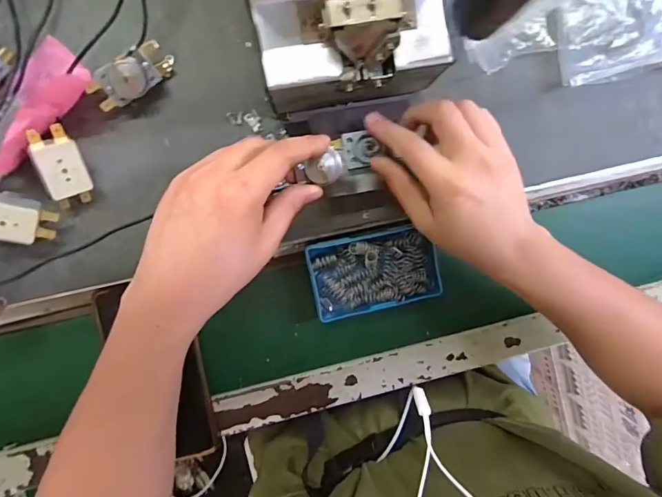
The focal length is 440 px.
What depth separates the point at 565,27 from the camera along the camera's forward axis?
0.345 meters

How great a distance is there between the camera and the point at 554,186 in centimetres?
40.6

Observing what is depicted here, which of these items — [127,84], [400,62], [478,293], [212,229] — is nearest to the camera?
[212,229]

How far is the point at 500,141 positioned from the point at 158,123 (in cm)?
26.2

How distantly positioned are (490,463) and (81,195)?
0.386m

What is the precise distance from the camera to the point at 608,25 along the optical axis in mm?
332

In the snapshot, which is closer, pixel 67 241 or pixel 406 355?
pixel 67 241

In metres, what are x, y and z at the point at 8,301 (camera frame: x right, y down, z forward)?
(-0.246, 0.041, 0.354)

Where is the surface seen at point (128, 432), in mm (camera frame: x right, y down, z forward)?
(-131, 120, 296)

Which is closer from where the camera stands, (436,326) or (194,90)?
(194,90)

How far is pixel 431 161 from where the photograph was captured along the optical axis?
0.947 ft

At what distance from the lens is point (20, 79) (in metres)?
0.330

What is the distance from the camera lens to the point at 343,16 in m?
0.254

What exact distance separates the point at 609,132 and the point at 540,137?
61mm

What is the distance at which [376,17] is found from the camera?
10.04 inches

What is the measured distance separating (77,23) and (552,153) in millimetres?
400

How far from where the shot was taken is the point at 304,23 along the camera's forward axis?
274 mm

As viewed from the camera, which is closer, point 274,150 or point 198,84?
point 274,150

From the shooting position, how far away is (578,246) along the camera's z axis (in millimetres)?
502

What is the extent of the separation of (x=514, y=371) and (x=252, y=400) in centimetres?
31.9

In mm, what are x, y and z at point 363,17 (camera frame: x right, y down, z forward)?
(19, -136, 255)

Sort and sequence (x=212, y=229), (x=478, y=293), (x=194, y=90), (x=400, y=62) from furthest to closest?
(x=478, y=293), (x=194, y=90), (x=400, y=62), (x=212, y=229)

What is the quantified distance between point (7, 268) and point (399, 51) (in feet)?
1.071
